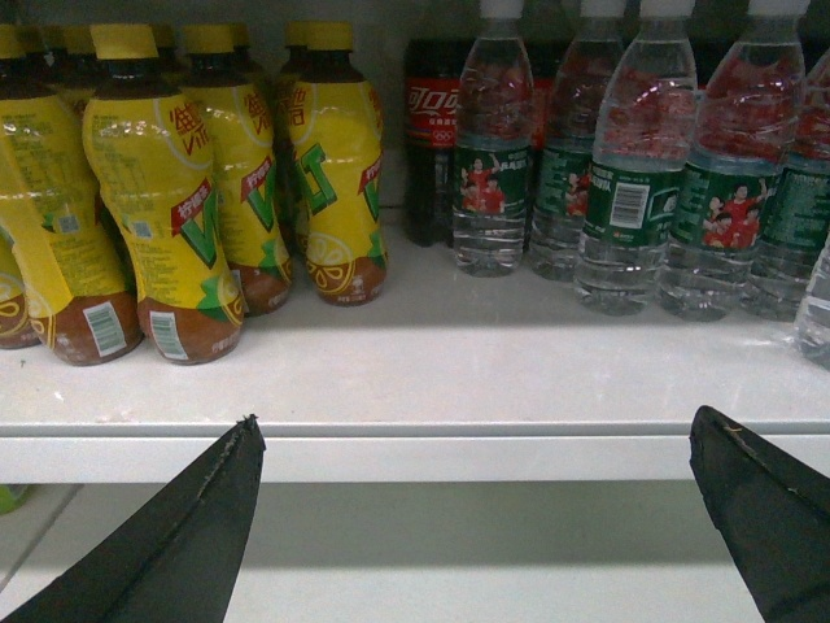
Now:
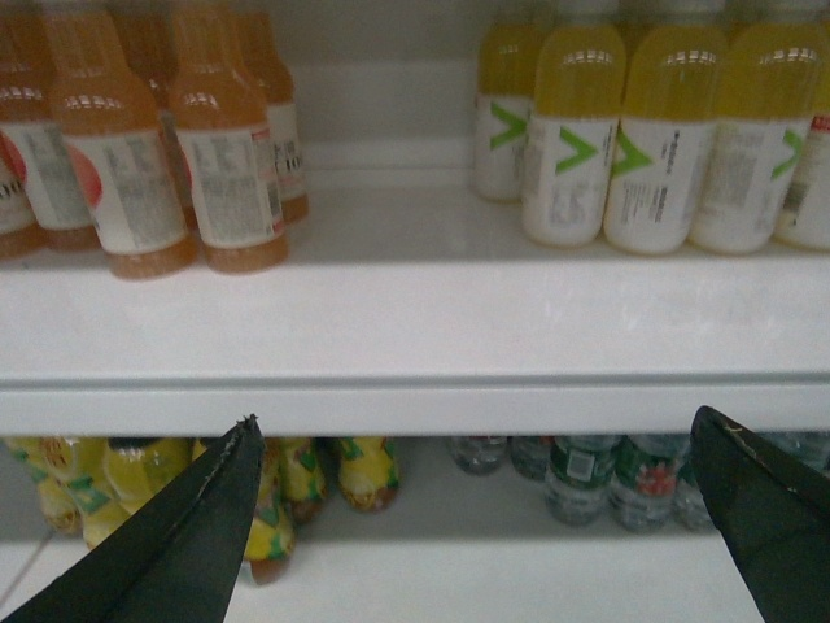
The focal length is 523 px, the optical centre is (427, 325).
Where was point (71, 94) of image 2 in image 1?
out of view
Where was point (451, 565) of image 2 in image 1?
[460, 346]
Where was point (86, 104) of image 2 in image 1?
out of view
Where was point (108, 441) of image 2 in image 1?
out of view
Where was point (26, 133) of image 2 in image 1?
out of view
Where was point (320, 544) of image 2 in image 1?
[286, 328]
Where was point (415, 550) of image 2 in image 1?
[411, 334]
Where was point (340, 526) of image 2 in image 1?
[314, 314]
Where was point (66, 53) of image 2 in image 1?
out of view
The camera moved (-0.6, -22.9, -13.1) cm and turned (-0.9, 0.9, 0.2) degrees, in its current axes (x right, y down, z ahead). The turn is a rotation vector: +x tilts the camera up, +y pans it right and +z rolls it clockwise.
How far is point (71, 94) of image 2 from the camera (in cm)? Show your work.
Match in image 1: out of view, so can't triangulate
Depth ≈ 32.9 cm
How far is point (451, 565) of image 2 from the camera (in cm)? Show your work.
Match in image 1: (460, 346)
Lens distortion: small
With the camera's turn undone = (460, 346) rotated by (0.9, -0.9, -0.2) degrees = (452, 338)
Shift in y = 338 - 565 = -227 px
Pixels from centre = 338 - 325 = 13 px
Depth = (focal length × move down - pixels from centre × move ahead) / shift = (523 × (-22.9) - 13 × (-13.1)) / (-227) = (-11976.7 - (-170.3)) / (-227) = -11806.4 / (-227) = 52.0 cm
